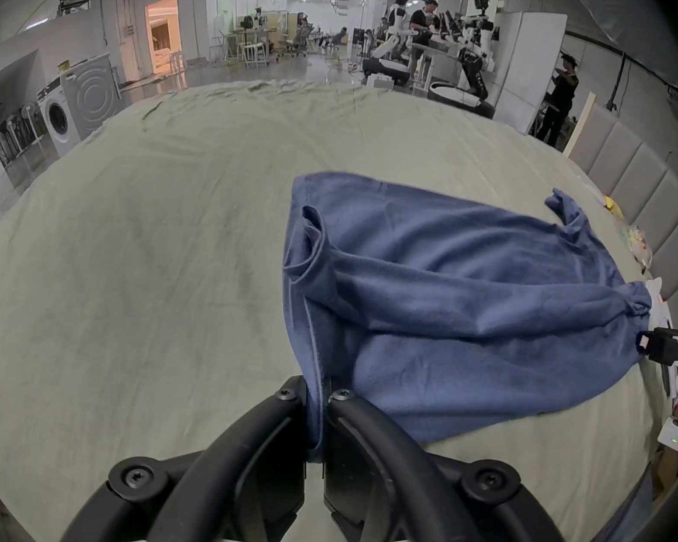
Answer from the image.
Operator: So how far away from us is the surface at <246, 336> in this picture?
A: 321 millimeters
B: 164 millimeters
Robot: B
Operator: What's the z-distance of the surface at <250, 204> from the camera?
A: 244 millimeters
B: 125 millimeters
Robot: A
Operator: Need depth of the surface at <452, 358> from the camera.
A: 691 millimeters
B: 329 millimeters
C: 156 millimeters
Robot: C
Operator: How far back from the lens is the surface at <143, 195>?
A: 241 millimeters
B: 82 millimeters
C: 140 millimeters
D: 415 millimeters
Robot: A
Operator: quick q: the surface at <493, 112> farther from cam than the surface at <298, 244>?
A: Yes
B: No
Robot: A
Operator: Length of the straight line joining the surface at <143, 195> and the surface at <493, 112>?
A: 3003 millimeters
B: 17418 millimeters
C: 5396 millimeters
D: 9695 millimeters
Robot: A
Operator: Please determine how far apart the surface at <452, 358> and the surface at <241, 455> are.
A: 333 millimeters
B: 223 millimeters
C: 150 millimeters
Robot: C
